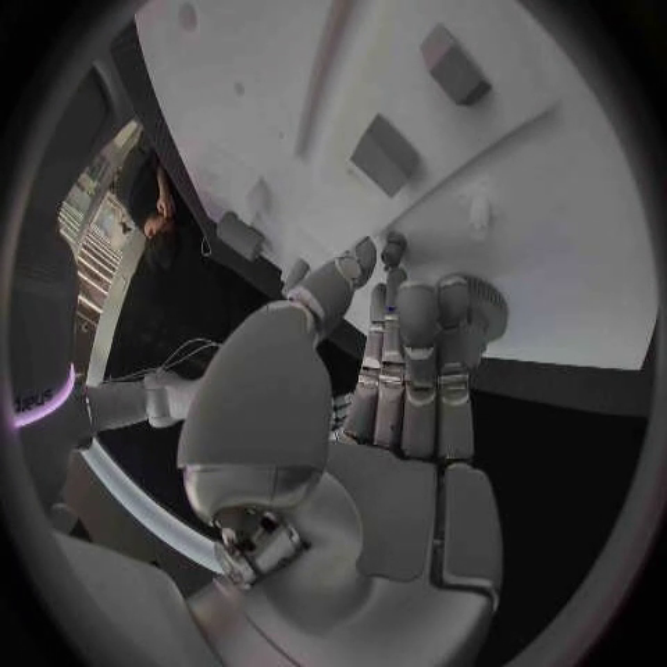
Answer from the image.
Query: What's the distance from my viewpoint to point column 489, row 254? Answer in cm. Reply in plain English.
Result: The camera is separated from point column 489, row 254 by 8.1 cm.
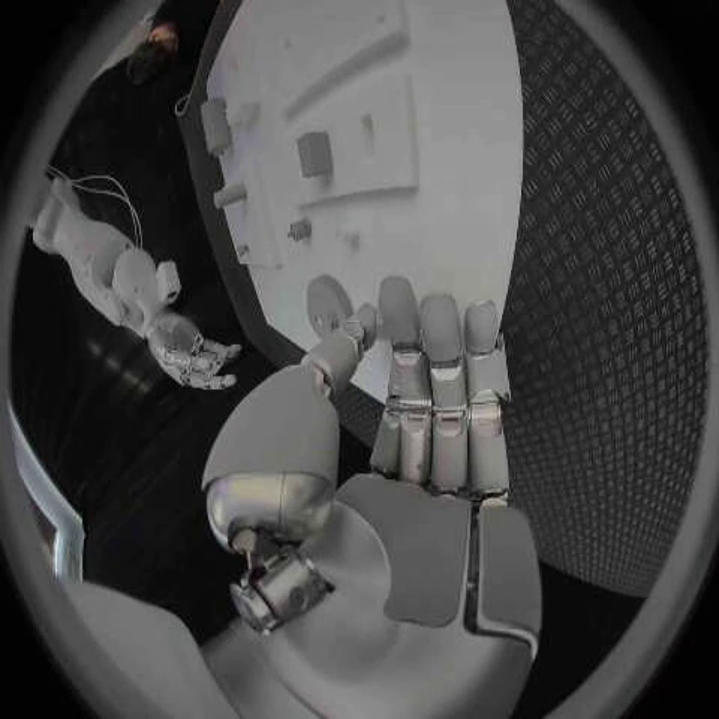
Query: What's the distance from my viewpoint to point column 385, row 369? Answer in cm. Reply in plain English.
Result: The camera is separated from point column 385, row 369 by 18.4 cm.
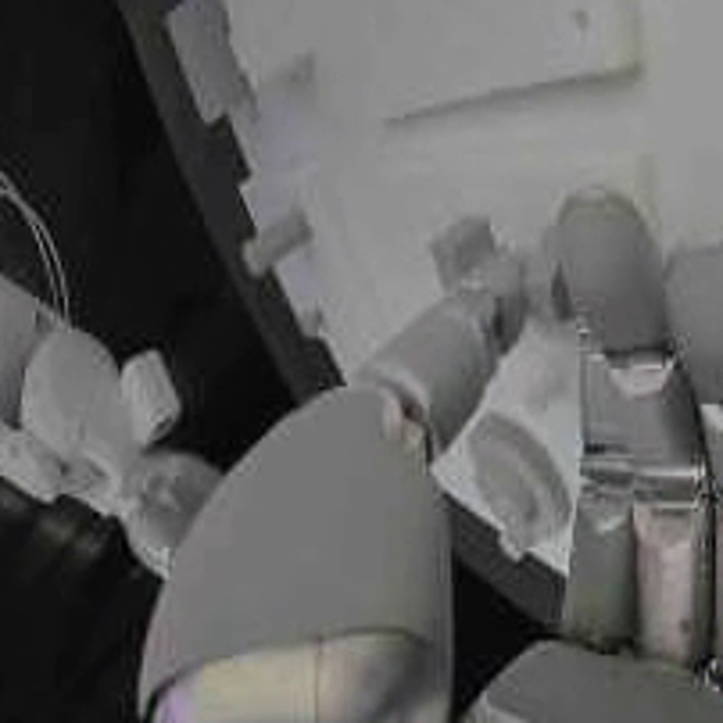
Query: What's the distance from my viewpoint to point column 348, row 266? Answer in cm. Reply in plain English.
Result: The camera is separated from point column 348, row 266 by 26.2 cm.
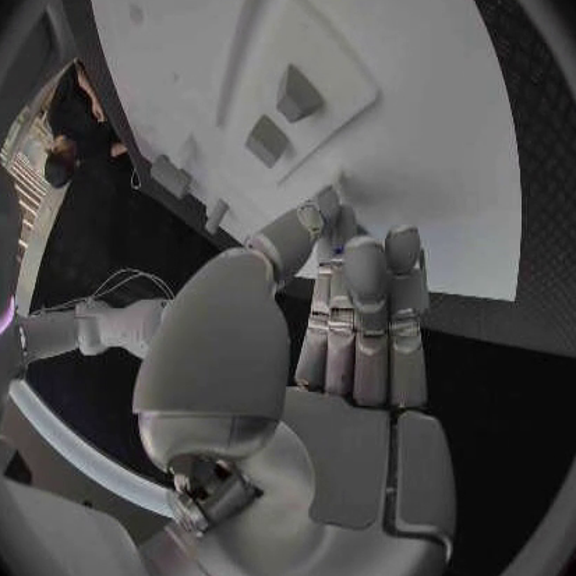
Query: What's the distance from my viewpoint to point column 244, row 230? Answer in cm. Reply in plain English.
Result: The camera is separated from point column 244, row 230 by 28.1 cm.
